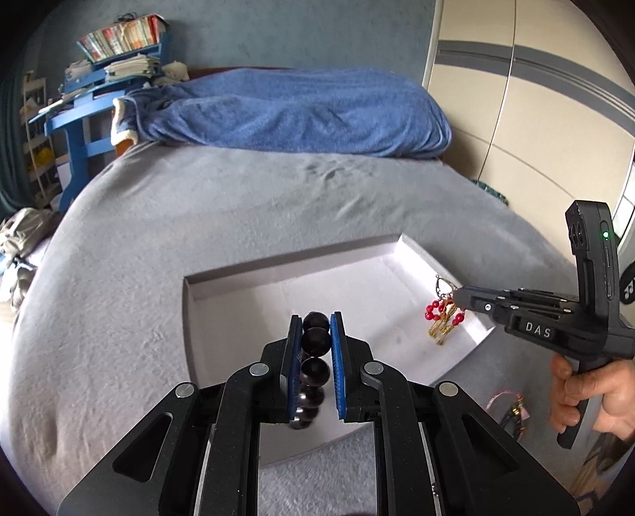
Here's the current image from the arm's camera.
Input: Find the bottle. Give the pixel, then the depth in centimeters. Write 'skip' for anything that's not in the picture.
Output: skip
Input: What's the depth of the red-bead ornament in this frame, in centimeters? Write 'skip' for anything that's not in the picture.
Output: 21.2 centimeters
